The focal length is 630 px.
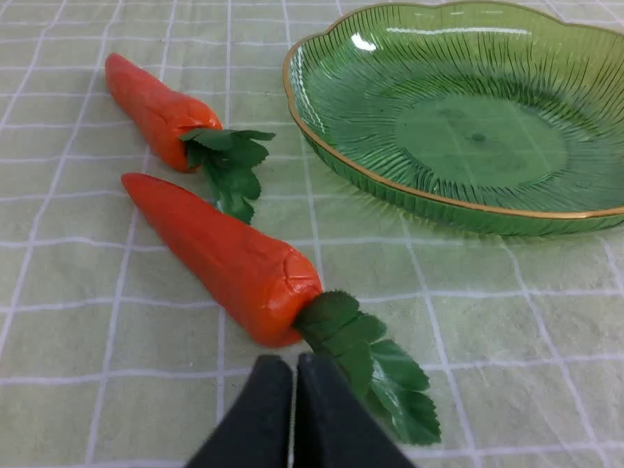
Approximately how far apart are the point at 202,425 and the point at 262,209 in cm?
13.3

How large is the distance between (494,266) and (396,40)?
0.200 m

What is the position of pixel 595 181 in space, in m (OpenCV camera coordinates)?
(0.161, -0.030, 0.371)

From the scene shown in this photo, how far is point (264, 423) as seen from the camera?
3.46 inches

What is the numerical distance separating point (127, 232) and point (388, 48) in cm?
22.9

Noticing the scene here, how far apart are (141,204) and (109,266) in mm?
38

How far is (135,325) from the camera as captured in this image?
0.278 metres

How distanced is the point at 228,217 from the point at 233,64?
8.23 inches

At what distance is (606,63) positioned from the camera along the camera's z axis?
1.416 ft

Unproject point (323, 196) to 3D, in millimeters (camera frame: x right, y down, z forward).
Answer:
(6, -21, 353)

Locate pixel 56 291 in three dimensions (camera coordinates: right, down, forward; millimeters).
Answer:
(-119, 27, 290)

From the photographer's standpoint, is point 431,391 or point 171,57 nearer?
point 431,391

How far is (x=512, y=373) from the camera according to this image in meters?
0.270

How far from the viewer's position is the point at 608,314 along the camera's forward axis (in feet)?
0.978

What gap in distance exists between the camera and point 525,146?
0.398 meters

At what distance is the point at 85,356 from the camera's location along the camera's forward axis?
0.868 feet

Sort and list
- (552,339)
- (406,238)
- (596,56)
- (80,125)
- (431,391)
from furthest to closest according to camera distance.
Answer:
(596,56) → (80,125) → (406,238) → (552,339) → (431,391)

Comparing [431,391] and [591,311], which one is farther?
[591,311]

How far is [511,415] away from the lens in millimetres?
255

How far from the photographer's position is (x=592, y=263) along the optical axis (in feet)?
1.056

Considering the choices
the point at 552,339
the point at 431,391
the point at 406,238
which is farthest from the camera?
the point at 406,238

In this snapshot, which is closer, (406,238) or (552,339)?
(552,339)

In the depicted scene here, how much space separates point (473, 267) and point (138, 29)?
34.1 cm
